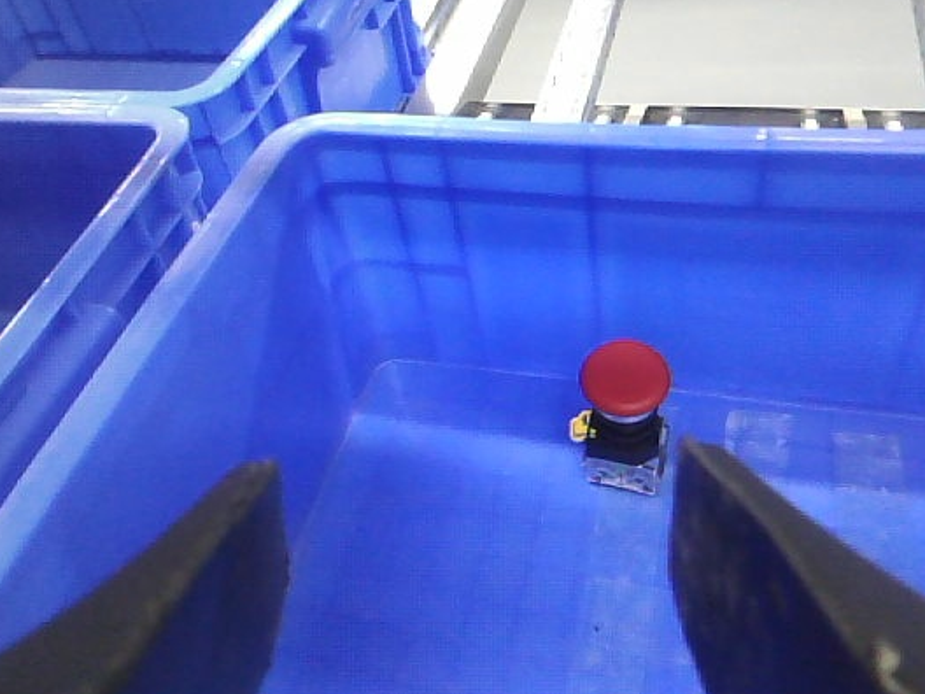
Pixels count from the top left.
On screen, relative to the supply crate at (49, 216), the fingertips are lower.
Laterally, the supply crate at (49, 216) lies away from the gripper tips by 8.7 in to the left.
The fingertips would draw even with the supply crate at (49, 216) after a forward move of 13.8 in.
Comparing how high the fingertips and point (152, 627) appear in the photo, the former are higher.
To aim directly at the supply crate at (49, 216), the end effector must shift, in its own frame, down.
